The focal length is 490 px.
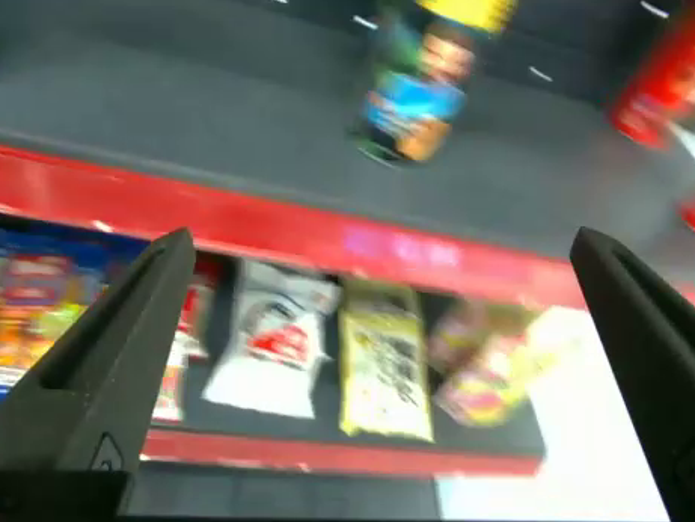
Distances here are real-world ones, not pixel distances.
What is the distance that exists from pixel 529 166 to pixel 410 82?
0.180 m

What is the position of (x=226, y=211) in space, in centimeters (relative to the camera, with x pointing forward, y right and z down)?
(31.3, -7.6, -3.1)

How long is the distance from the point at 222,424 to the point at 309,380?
0.132 metres

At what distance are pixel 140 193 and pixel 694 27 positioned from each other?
21.16 inches

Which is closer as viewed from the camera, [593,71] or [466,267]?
[466,267]

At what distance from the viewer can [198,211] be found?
1.020 ft

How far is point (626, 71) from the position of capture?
0.598 metres

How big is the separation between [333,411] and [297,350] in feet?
0.323

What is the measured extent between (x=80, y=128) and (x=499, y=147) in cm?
34.8

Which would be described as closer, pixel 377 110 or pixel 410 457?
pixel 377 110

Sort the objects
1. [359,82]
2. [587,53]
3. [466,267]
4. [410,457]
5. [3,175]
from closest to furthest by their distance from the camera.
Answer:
[3,175], [466,267], [359,82], [587,53], [410,457]

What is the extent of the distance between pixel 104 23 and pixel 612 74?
55.7 cm

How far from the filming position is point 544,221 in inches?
15.61

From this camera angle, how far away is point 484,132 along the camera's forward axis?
1.554 ft

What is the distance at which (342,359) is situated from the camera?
738 millimetres

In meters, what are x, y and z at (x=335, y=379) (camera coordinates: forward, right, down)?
(0.722, -0.018, 0.173)

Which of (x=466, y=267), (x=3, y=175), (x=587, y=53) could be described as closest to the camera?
(x=3, y=175)

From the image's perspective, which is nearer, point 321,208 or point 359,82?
point 321,208

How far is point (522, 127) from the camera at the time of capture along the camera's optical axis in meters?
0.511

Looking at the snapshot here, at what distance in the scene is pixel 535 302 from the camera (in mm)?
382

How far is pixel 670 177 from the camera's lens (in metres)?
0.542

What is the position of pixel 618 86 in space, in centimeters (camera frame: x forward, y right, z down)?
(60.9, 33.4, -21.4)

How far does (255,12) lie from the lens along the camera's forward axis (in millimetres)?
500
